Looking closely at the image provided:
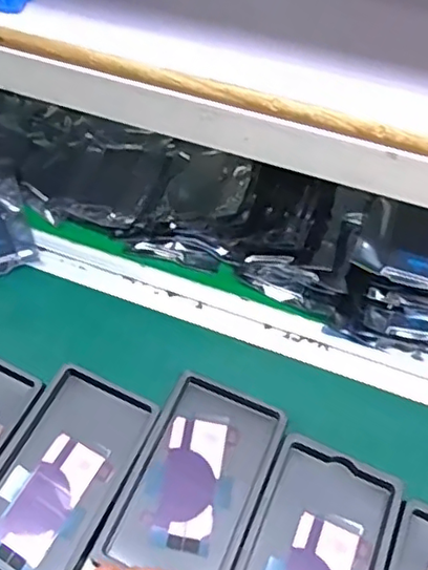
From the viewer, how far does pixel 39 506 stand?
465 mm

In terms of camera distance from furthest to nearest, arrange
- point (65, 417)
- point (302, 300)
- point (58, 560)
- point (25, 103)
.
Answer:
point (25, 103) > point (302, 300) > point (65, 417) > point (58, 560)

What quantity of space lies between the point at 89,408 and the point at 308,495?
0.182 meters

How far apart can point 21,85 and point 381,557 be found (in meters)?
0.430

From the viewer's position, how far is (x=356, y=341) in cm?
55.5

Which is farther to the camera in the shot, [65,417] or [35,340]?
[35,340]

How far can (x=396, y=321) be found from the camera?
0.518m

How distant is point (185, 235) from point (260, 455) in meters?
0.208

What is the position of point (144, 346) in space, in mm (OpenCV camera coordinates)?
(-65, 57, 579)

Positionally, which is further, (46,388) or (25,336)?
(25,336)

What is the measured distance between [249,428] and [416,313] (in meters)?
0.162

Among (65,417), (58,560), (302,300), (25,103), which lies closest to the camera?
(58,560)

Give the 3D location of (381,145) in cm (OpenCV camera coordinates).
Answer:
(10.2, -8.6, 39.2)

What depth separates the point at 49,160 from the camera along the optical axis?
675 mm

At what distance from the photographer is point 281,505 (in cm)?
47.4

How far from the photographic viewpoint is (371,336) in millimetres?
549

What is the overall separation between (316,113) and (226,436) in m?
0.256

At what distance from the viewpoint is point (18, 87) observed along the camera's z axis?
1.534 feet

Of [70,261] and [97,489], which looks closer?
[97,489]

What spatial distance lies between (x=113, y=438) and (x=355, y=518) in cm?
18.9

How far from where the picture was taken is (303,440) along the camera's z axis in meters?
0.492

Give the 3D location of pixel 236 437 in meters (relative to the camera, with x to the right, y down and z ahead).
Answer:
(0.017, 0.119, 0.500)

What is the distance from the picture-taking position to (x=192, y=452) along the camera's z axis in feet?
1.614
